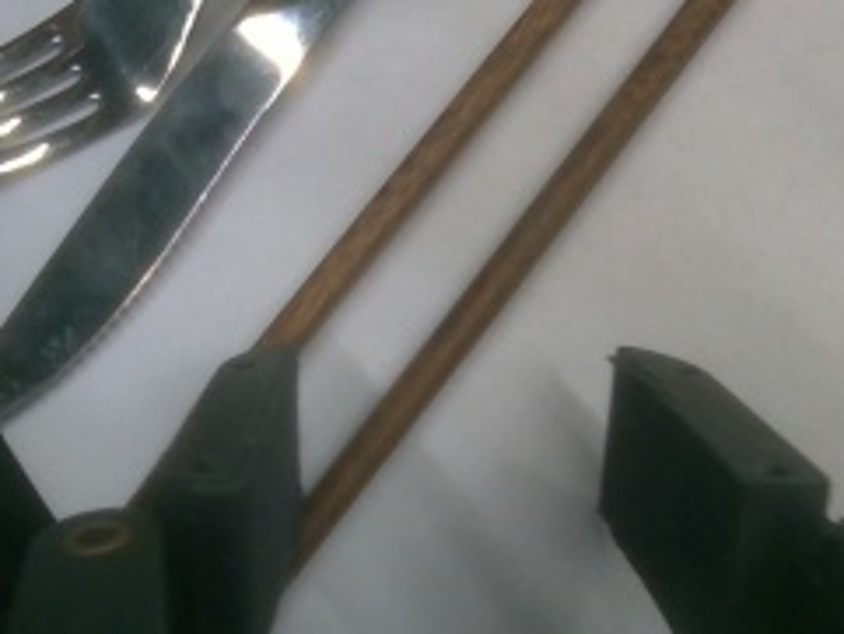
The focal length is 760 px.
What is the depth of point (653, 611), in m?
0.11
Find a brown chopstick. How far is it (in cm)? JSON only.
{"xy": [383, 429], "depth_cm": 11.2}
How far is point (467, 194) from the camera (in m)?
0.12
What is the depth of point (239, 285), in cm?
11.8
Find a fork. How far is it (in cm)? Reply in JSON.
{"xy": [1, 113], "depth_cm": 12.4}
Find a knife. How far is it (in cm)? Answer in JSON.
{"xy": [92, 278], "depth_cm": 11.6}
